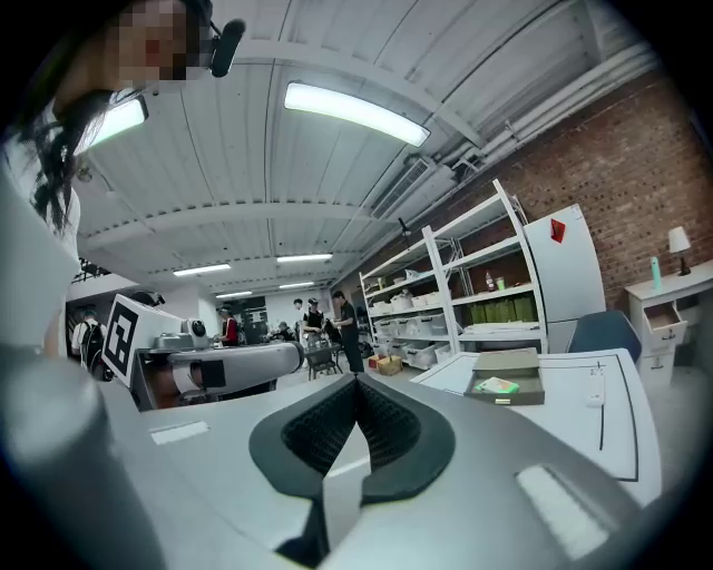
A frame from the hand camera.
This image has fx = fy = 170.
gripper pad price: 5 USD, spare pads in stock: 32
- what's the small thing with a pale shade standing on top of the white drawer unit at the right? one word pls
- Lamp
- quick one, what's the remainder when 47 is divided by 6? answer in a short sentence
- The remainder is 5.
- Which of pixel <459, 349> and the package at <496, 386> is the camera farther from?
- pixel <459, 349>
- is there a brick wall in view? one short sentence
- Yes, there's a brick wall on the right side.
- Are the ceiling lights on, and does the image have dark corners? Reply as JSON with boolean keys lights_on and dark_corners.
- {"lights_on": true, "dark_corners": true}
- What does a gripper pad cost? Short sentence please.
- A gripper pad costs 5 USD.
